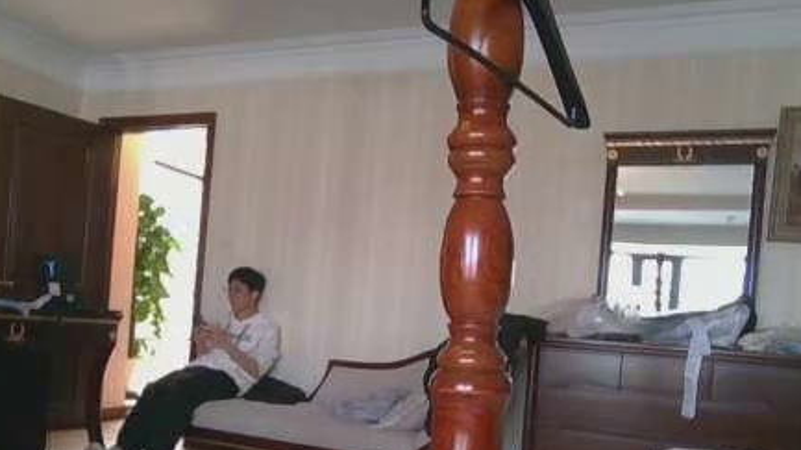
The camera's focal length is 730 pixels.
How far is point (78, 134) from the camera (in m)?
4.709
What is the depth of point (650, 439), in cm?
308.6
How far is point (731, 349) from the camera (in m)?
3.038
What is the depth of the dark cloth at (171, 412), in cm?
357.3
